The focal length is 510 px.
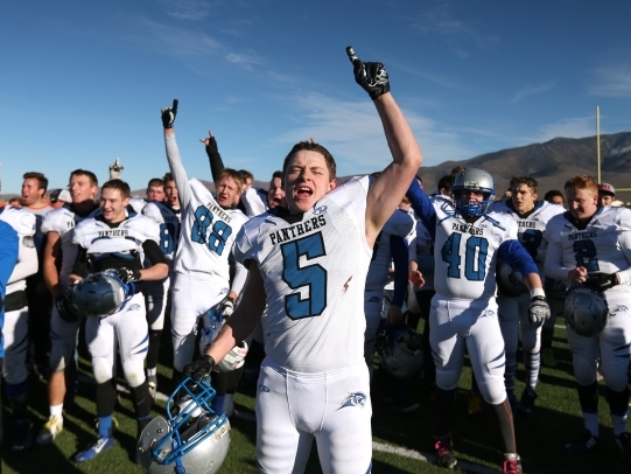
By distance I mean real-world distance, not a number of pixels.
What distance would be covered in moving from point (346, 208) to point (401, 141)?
403 mm

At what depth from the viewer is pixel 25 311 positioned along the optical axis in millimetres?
4778

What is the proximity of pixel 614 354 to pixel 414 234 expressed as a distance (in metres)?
2.56

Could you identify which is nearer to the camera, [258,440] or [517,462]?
[258,440]

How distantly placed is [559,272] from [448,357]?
1.44 meters

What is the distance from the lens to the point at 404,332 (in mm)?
4267

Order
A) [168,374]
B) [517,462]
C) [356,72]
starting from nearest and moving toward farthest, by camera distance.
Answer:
1. [356,72]
2. [517,462]
3. [168,374]

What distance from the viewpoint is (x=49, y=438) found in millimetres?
4623

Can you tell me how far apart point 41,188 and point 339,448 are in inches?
201

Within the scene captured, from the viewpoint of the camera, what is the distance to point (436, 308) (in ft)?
14.0

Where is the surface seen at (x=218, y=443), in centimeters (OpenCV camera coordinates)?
(-42, 90, 224)

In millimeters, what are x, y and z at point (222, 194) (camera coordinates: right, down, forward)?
(-965, -440, 5281)

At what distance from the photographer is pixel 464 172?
14.6ft

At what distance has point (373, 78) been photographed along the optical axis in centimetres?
222

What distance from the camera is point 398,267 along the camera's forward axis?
15.6 ft

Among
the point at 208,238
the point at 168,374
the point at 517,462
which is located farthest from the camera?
the point at 168,374

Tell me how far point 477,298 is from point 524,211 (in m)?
2.61

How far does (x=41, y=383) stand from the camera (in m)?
6.20

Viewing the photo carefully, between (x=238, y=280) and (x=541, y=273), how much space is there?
3863 millimetres

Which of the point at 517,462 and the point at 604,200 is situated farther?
the point at 604,200

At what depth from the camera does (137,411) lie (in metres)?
4.52

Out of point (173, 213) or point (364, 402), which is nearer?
point (364, 402)

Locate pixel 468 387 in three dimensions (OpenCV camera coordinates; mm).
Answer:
(1827, 1793, 6169)
